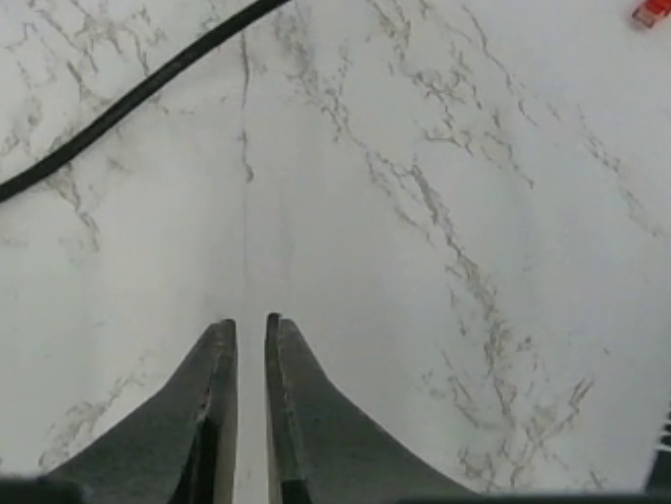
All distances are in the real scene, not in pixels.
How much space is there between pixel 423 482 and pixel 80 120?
25.4 centimetres

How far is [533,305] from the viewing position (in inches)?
13.16

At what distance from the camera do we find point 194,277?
0.953 ft

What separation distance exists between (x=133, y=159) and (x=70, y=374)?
0.087 m

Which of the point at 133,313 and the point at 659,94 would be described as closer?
the point at 133,313

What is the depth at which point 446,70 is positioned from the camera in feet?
1.211

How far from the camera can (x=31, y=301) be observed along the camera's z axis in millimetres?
267

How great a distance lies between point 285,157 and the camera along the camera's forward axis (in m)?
0.323

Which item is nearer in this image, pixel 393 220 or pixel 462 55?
pixel 393 220

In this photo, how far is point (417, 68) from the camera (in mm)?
364

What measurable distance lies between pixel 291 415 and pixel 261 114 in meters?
0.241

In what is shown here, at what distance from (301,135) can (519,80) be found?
0.116m

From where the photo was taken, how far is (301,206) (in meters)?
0.317

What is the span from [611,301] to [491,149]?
82mm

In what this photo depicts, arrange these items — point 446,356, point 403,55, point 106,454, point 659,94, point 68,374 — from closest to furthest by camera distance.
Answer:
point 106,454 → point 68,374 → point 446,356 → point 403,55 → point 659,94

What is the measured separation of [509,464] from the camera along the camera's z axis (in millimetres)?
303

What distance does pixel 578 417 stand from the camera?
0.321m

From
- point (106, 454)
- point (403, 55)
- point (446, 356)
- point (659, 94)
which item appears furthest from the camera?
point (659, 94)

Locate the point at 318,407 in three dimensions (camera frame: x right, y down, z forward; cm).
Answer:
(-0.2, 2.0, 10.4)

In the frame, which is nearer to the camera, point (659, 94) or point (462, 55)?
point (462, 55)

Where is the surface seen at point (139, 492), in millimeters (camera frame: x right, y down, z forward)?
(-18, 23, 74)

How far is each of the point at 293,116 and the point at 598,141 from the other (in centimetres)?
14.8

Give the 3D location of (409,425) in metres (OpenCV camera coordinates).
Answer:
(0.027, 0.064, 0.296)
